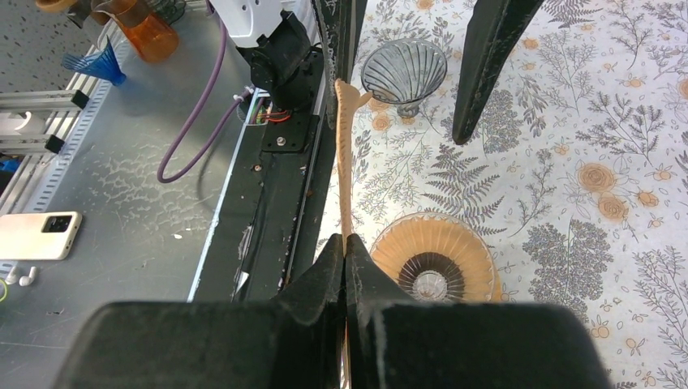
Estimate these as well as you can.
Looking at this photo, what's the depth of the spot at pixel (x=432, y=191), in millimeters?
460 millimeters

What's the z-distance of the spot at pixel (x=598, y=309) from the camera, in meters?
0.364 meters

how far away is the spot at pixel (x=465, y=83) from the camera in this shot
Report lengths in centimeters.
15.6 centimeters

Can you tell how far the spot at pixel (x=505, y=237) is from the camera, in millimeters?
415 millimeters

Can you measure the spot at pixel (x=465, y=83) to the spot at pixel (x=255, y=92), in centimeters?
51.6 centimeters

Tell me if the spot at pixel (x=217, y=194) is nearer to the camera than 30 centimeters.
No

